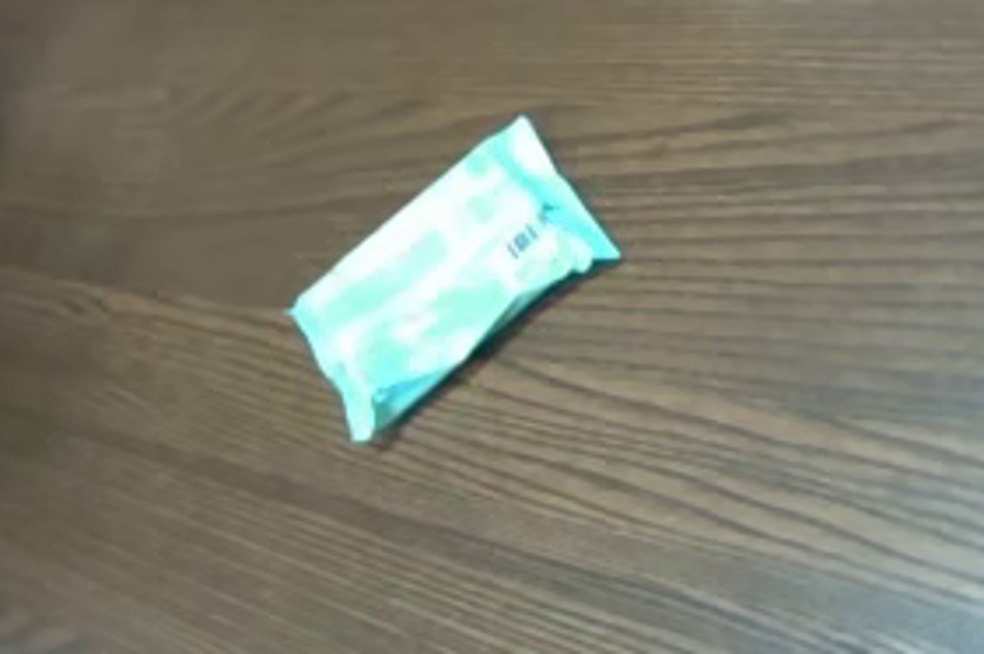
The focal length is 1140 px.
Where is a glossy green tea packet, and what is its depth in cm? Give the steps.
Pixel: (492, 232)
Edges: (323, 367), (568, 187)
Span in pixels = √((568 − 323)² + (367 − 187)²) = 304 px
Physical span ≈ 12.6 cm
Depth = focal length × physical span ÷ span in pixels = 1140 × 12.6 ÷ 304 = 47.2 cm
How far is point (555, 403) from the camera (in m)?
0.440
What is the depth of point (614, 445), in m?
0.421
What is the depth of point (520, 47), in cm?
53.2
